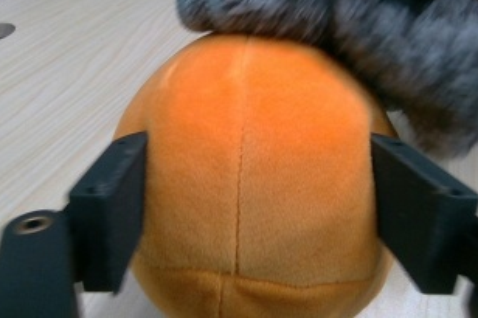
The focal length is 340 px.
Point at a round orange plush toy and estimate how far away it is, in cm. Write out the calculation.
Pixel: (258, 115)
Edge pixels: (148, 176), (371, 176)
Span in pixels = 371 - 148 = 223 px
Actual span ≈ 5.6 cm
Distance from the camera = focal length × actual span / span in pixels = 340 × 5.6 / 223 = 8.5 cm
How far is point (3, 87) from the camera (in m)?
0.306
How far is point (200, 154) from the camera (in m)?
0.082
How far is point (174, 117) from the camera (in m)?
0.085
